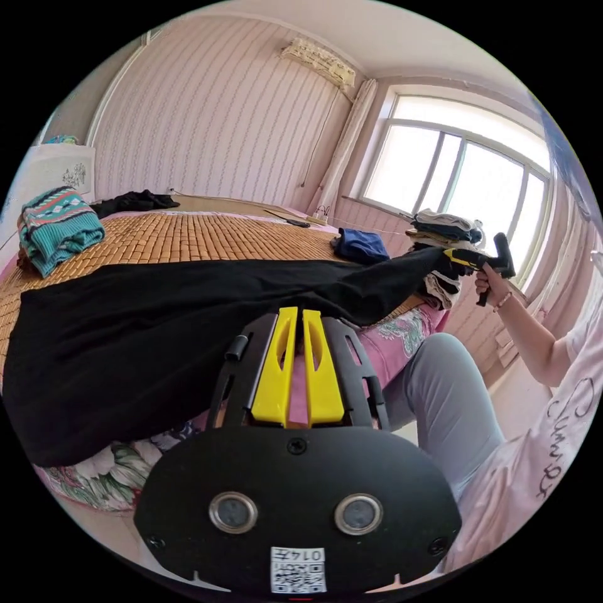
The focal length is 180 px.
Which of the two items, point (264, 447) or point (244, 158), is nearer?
point (264, 447)

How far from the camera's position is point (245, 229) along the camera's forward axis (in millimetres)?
746

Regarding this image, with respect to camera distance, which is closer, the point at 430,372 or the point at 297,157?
the point at 430,372

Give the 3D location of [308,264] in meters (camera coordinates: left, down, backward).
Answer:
(-0.016, -0.138, -0.552)

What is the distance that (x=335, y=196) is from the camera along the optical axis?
90.72 inches

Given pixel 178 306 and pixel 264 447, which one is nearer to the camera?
pixel 264 447

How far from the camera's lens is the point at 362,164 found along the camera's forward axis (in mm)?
1970

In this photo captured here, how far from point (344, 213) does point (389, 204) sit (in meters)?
0.657

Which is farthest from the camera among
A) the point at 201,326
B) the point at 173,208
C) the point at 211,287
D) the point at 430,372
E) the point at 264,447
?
the point at 173,208

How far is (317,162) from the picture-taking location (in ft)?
6.932

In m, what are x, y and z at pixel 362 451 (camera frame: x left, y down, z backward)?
(-0.019, 0.046, -0.043)

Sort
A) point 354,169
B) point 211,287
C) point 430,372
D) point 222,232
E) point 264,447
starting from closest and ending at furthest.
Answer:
1. point 264,447
2. point 211,287
3. point 430,372
4. point 222,232
5. point 354,169

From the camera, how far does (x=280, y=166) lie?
1911 mm

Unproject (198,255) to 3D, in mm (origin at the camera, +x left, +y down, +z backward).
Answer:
(288, -143, -422)

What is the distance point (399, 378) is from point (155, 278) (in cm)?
67.1

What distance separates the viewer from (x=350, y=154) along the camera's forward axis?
1.941 metres

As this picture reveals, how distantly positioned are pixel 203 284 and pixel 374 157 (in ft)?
9.814

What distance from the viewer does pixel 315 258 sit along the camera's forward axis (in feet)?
2.189

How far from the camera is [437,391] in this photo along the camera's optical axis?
351 millimetres

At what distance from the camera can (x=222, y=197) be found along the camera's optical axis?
1785 millimetres

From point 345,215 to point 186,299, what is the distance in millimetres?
2596

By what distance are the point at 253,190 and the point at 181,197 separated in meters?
0.982

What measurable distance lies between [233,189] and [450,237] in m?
2.271
